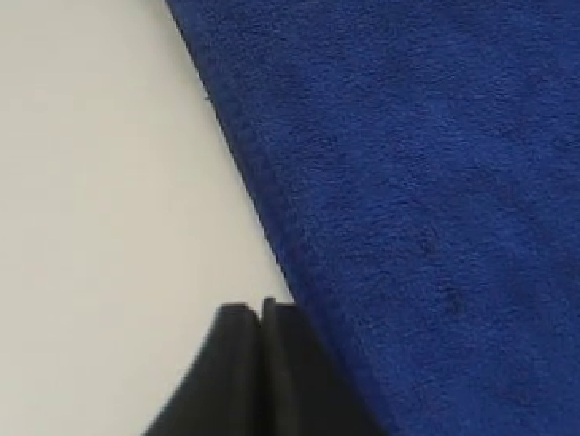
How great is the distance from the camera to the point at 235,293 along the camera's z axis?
0.794 ft

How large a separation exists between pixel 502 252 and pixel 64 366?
0.137 meters

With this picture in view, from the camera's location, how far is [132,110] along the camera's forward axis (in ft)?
0.829

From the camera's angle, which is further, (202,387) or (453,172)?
(453,172)

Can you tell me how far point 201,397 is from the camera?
0.294 feet

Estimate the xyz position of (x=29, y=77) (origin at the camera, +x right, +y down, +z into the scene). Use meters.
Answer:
(-0.086, -0.047, 0.253)

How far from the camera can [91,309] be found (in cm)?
23.9

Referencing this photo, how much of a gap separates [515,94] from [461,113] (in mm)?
19

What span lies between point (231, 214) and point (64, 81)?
2.82 inches

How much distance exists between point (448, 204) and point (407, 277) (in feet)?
0.087

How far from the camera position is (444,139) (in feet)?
0.820

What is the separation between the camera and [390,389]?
23.4 cm

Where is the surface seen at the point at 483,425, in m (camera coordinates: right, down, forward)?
(0.055, 0.059, 0.234)

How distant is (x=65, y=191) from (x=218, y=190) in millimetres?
49

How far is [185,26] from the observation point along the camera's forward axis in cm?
25.4

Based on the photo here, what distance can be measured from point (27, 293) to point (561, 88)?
0.592 feet

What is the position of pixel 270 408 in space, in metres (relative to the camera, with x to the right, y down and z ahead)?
(-0.002, 0.021, 0.091)

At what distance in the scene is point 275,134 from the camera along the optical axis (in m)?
0.248

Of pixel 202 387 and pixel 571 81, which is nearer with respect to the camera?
pixel 202 387

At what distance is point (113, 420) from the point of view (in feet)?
0.764

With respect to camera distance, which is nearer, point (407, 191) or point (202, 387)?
point (202, 387)
